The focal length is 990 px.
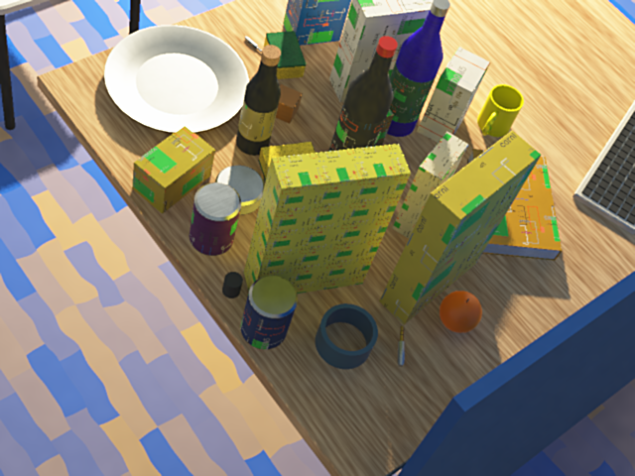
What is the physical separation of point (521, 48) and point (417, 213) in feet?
1.898

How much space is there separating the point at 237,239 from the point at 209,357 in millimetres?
870

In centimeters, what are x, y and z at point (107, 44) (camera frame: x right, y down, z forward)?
(-62.8, -58.1, 297.1)

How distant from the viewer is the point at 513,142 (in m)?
1.473

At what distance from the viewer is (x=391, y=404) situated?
5.051ft

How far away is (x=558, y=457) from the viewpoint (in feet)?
8.171

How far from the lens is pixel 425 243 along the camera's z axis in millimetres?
1462

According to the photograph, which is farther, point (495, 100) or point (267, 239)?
point (495, 100)

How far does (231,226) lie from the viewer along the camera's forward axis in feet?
5.154

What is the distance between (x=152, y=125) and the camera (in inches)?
67.90

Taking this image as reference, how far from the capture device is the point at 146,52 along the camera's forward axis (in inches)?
72.26

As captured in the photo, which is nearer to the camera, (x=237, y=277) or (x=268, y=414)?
(x=237, y=277)

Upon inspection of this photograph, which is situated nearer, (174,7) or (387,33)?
(387,33)

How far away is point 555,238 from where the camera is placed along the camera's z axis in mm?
1742

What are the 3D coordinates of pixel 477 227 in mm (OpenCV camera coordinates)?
(243, -16, 1502)

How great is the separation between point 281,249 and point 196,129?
36.6 centimetres

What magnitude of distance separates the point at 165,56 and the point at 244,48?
156mm
